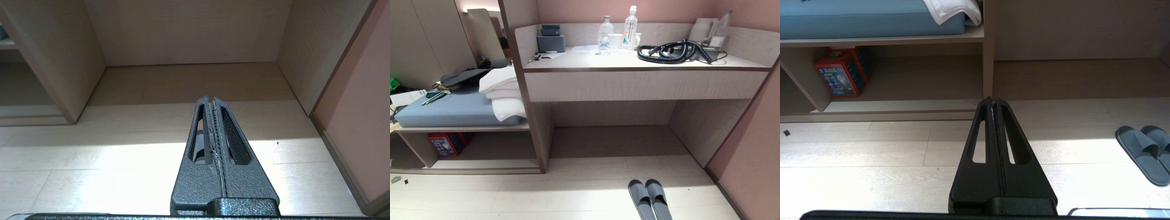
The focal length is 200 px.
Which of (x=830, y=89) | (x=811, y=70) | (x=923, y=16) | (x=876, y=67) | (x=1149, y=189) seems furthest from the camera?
(x=876, y=67)

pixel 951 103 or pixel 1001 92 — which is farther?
pixel 1001 92

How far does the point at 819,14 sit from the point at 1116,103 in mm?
1355

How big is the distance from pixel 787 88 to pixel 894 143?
0.735 m

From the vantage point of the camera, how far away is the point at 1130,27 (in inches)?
46.29

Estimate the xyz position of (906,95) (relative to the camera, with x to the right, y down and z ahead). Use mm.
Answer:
(-362, -82, 1016)

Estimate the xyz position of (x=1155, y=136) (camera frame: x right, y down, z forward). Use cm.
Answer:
(76.8, 10.5, 84.7)

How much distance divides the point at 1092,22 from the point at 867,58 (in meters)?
1.332

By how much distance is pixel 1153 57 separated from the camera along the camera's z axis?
1307 mm

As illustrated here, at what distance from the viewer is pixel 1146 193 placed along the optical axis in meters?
0.724

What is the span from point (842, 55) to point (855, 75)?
4.28 inches

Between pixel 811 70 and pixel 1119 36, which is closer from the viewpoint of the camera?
pixel 811 70

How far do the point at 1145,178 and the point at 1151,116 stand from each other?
1.247 ft

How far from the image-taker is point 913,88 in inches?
41.46

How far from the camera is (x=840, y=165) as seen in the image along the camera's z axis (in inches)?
32.58

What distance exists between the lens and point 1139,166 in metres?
0.794

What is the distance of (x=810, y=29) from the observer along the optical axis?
27.09 inches

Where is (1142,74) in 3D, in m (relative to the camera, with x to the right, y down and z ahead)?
(1.003, -0.222, 1.200)

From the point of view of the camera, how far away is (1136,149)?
81.1 centimetres

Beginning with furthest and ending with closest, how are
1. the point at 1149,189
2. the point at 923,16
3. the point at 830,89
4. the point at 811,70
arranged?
the point at 830,89 > the point at 811,70 > the point at 1149,189 > the point at 923,16

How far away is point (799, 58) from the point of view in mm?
822

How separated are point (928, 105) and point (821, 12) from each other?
520 mm

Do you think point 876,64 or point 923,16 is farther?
point 876,64
